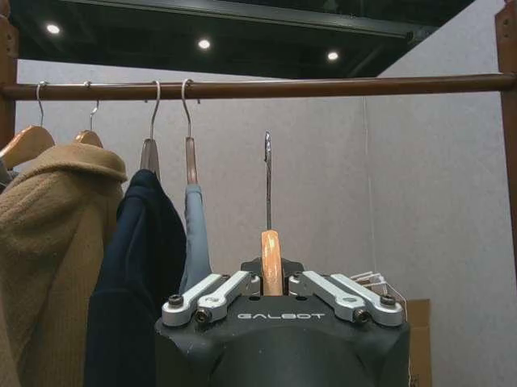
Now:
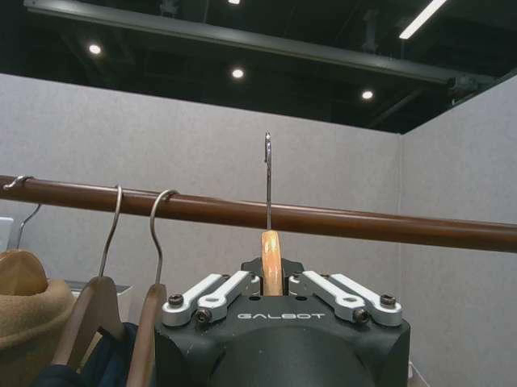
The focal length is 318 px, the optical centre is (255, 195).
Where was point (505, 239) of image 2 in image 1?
[391, 86]
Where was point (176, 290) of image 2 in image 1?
hidden
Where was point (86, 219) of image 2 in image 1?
hidden
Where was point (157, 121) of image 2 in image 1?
hidden
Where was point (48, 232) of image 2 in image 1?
hidden
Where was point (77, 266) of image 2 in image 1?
hidden
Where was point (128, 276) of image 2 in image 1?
hidden
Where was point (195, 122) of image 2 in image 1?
hidden
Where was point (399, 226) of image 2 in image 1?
[331, 87]
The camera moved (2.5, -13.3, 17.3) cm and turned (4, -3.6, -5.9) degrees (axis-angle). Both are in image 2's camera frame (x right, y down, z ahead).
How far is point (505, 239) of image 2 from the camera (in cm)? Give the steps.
Match in image 1: (391, 86)
Lens distortion: small
Corrected for the turn = (391, 86) rotated by (-4, 3.6, 5.9) degrees = (422, 123)
Parallax in y = 123 − 239 = -116 px
Pixels from centre = 123 − 195 = -72 px
Depth = (focal length × move down − pixels from centre × move ahead) / parallax = (318 × (-13.3) − (-72) × 17.3) / (-116) = (-4229.4 − (-1245.6)) / (-116) = -2983.8 / (-116) = 25.7 cm
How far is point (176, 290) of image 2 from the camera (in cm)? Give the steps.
Match in image 1: hidden, so can't triangulate
Depth by eye ≈ 168.0 cm
